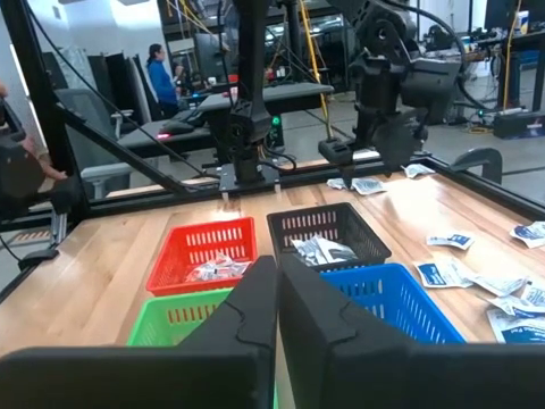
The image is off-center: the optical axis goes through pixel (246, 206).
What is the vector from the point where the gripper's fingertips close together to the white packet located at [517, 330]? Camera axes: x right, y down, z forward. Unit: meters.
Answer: [0.219, 0.086, 0.197]
